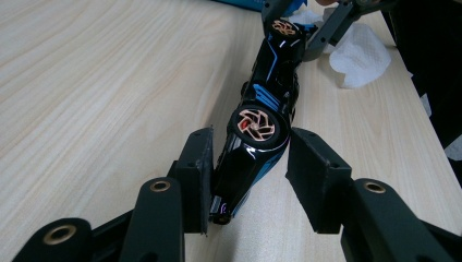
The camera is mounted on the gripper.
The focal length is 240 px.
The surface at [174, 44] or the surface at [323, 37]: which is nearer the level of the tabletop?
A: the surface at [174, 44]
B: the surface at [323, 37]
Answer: A
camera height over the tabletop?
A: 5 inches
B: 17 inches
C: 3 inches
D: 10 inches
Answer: A
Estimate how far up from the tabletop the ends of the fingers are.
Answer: 2 inches
